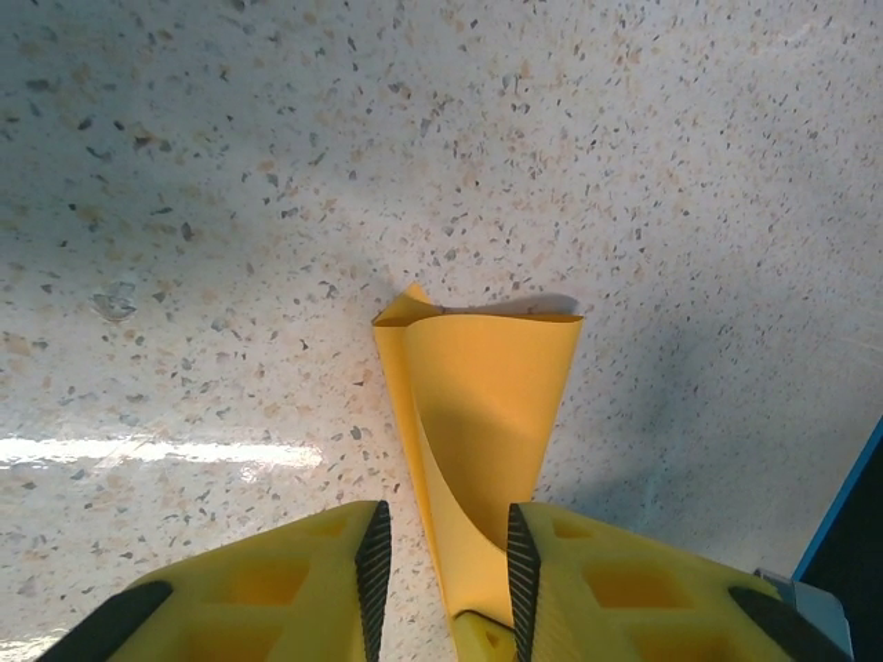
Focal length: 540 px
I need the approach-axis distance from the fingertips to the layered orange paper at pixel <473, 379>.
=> 0.077 metres more.
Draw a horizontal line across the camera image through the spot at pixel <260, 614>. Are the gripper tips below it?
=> No.
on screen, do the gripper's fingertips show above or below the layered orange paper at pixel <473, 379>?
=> The gripper's fingertips appear below the layered orange paper at pixel <473, 379> in the photo.
